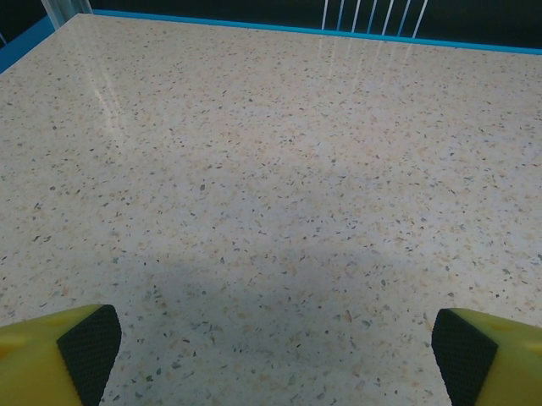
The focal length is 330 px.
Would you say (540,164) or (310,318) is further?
(540,164)

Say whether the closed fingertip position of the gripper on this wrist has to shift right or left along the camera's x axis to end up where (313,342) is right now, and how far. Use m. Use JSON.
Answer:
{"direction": "right", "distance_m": 0.020}

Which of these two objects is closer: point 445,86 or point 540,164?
point 540,164

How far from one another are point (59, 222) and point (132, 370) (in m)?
0.106

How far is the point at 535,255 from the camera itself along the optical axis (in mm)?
195

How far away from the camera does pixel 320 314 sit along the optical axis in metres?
0.170

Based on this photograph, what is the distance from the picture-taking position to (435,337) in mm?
91

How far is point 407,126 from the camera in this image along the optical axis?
26.9cm

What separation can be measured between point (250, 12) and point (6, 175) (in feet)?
1.038

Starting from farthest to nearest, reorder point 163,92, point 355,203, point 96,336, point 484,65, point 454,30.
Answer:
point 454,30, point 484,65, point 163,92, point 355,203, point 96,336

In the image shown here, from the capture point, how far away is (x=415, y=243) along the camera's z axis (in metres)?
0.198

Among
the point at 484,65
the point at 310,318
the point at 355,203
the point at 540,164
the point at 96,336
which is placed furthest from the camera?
the point at 484,65

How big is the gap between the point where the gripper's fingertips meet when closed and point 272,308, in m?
0.081

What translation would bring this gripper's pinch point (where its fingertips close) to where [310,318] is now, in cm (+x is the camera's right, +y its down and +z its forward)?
(1.9, 2.5, 7.5)

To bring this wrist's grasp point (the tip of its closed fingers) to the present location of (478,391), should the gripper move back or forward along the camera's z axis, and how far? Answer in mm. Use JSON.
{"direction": "back", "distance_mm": 20}

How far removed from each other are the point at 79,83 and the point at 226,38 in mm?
158

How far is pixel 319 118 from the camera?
273mm

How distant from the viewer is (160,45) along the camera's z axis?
1.146ft

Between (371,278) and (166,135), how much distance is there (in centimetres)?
18.1

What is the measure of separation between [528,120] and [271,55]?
0.794 feet

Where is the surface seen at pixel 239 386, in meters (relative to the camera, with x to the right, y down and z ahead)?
(-0.014, 0.083, 0.147)

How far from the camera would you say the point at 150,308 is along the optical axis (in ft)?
0.556

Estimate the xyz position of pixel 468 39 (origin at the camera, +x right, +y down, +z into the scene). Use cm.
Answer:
(23.0, -19.0, 37.9)

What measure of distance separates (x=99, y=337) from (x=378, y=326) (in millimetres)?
131

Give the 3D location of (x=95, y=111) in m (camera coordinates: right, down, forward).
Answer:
(-0.147, -0.076, 0.273)

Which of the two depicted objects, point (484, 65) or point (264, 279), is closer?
point (264, 279)

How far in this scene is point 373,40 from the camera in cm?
36.9
